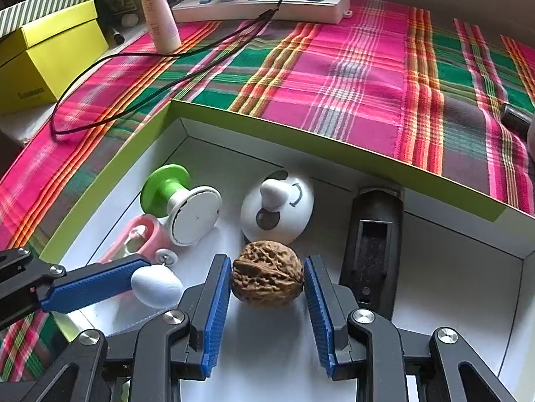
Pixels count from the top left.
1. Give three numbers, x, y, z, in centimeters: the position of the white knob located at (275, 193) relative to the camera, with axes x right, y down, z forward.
[0.5, 0.1, 12.9]
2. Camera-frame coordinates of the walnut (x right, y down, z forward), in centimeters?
[0.1, 3.0, 10.5]
